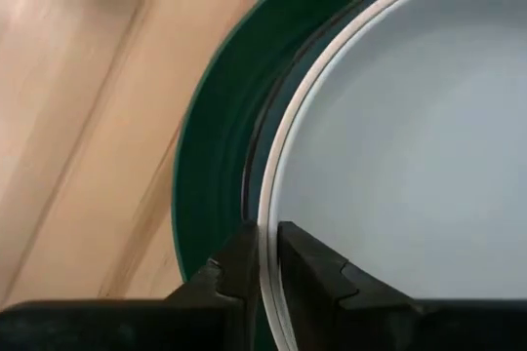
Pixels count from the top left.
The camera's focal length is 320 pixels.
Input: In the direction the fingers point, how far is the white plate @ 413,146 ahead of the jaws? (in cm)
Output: approximately 2.9 centimetres
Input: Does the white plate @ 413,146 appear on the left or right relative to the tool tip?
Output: right
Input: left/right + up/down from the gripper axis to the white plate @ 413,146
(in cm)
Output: right 6.1 centimetres / up 2.4 centimetres
